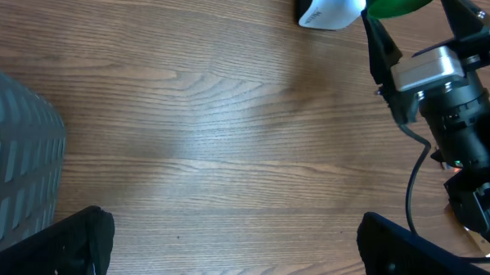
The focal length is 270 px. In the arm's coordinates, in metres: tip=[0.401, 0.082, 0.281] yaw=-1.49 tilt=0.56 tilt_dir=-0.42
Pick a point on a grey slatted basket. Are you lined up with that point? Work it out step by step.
Grey slatted basket: pixel (17, 131)
Where the gripper would land: (172, 157)
Gap right in the picture ≈ -0.113 m
Gap up in the picture ≈ 0.032 m
Picture right, in the arm's axes = (cos(yaw), sin(yaw)) = (cos(-1.49), sin(-1.49)) = (0.081, -0.997)
Picture up, in the arm's axes = (-sin(yaw), cos(yaw)) = (0.997, 0.081)
Move = gap right · picture right + gap up · picture up = -0.113 · (0.081, -0.997) + 0.032 · (0.997, 0.081) = (0.023, 0.115) m
Target = tip + move = (0.401, 0.082) + (0.023, 0.115) = (0.424, 0.197) m
Distance to move = √(0.023² + 0.115²) = 0.117 m
Lined up (within 0.02 m)? 0.117 ≥ 0.02, so no
